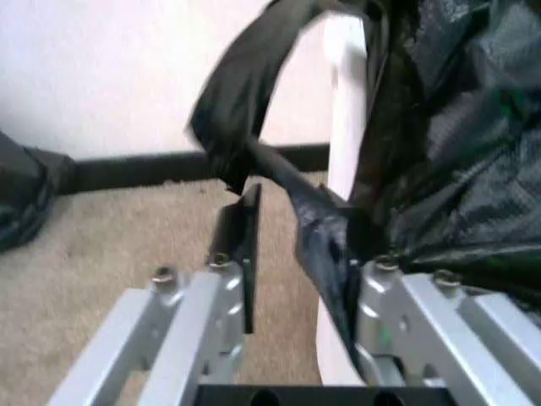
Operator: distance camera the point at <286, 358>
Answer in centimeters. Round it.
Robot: approx. 33 cm
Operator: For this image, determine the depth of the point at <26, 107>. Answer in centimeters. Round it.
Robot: approx. 47 cm
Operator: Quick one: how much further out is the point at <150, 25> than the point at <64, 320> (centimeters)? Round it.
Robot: approx. 11 cm
